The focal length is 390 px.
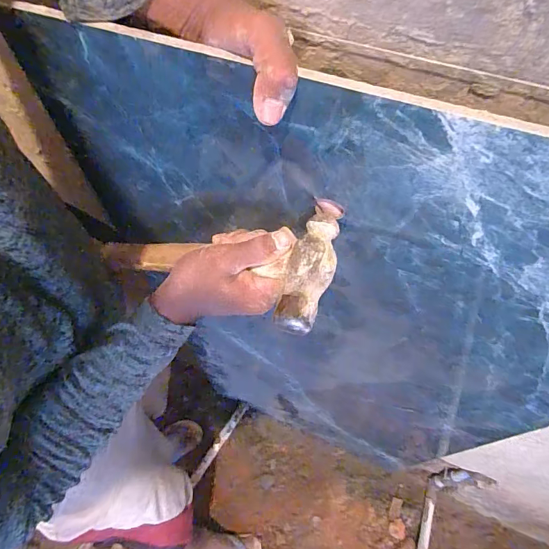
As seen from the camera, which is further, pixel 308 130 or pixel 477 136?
pixel 308 130

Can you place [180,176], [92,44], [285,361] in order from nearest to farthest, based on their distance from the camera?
[92,44] → [180,176] → [285,361]

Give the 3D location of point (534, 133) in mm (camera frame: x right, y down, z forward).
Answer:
(138, -75, 206)

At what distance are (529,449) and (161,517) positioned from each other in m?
0.658

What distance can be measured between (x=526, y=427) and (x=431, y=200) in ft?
1.325

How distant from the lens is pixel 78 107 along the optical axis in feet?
1.126

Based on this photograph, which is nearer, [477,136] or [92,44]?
[477,136]

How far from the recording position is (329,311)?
476 millimetres

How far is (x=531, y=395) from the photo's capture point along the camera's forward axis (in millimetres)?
436

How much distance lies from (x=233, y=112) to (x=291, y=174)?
0.205 ft

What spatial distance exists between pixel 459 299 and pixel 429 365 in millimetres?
158

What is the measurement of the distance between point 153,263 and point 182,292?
115 millimetres

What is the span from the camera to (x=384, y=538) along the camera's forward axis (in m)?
1.144

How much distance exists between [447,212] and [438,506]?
4.126 ft

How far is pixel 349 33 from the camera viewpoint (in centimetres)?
27.1

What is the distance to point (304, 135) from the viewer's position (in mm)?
268

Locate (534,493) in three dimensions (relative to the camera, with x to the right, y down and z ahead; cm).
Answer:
(56.3, 47.4, 84.5)

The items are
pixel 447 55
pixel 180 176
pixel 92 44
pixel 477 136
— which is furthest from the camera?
pixel 180 176

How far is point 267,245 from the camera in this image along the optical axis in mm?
312

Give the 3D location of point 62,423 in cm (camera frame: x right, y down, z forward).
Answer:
(-18.4, 13.0, 33.8)

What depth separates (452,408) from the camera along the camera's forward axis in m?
0.554

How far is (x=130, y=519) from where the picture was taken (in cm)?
61.5

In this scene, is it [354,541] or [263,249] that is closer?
[263,249]
